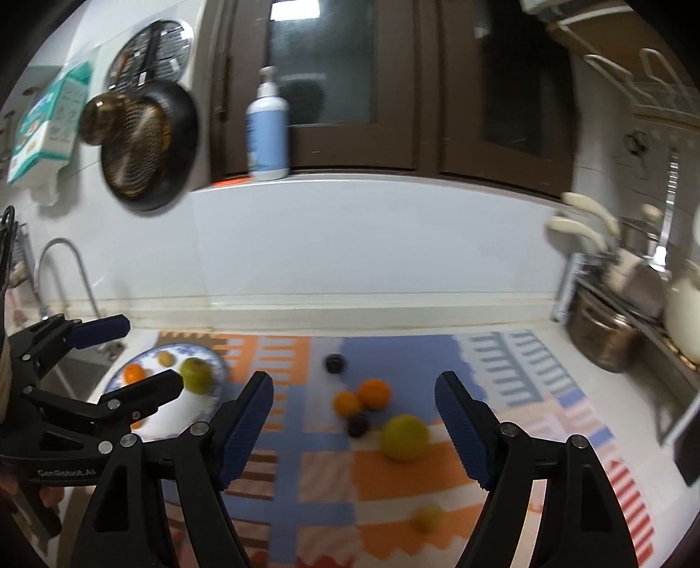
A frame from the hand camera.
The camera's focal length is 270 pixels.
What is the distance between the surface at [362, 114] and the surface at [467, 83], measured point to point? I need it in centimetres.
20.9 centimetres.

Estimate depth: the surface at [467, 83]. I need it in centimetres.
33.2 centimetres.

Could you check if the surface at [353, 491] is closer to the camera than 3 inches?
Nope.

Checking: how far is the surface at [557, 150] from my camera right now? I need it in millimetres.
387 millimetres.

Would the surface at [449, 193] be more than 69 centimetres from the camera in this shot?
Nope.

